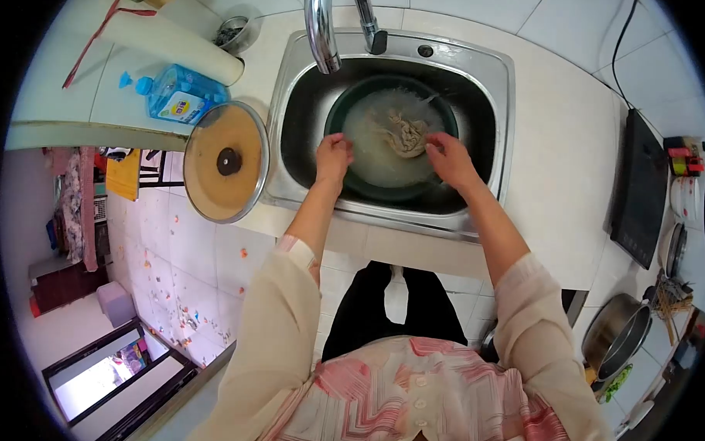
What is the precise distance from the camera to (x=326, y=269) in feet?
3.741

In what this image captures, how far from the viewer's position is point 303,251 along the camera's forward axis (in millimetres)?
314

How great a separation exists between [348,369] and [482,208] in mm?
281

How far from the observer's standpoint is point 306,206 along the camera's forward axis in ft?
1.173

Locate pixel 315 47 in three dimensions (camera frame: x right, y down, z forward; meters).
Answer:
(-0.034, -0.148, 0.163)

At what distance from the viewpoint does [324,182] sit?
37.2 centimetres

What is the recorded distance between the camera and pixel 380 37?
29.3 centimetres

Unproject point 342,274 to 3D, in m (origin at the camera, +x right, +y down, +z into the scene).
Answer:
(-0.049, 0.267, 1.168)

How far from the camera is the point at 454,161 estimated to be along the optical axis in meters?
0.343

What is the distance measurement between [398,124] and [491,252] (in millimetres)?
365

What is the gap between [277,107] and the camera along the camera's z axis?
17.39 inches

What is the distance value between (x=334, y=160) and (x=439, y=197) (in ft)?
0.922

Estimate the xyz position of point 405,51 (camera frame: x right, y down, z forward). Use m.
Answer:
(0.104, -0.341, 0.381)

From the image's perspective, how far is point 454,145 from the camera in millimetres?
364

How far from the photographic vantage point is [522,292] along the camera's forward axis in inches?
9.47

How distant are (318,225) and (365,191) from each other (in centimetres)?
19.9

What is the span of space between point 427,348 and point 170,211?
7.069ft
